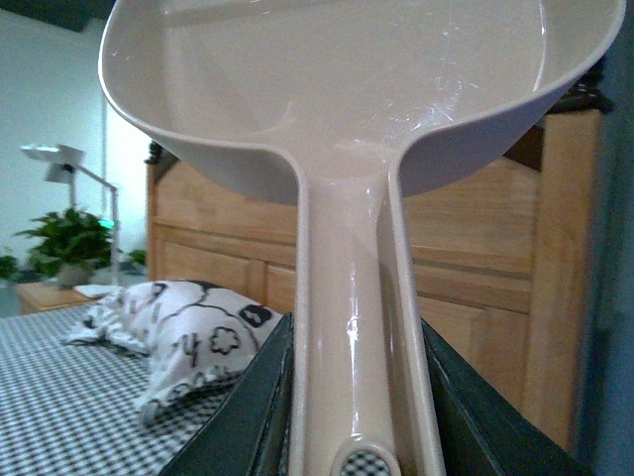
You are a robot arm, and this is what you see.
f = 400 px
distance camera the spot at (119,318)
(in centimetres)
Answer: 94.2 cm
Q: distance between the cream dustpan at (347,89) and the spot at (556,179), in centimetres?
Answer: 47.0 cm
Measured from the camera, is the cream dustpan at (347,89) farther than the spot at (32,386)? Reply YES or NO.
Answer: NO
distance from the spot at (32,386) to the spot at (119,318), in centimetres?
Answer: 21.4 cm
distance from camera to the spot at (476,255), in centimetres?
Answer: 62.2 cm
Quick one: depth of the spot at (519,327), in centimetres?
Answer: 58.6 cm
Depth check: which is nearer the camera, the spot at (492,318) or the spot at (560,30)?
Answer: The spot at (560,30)
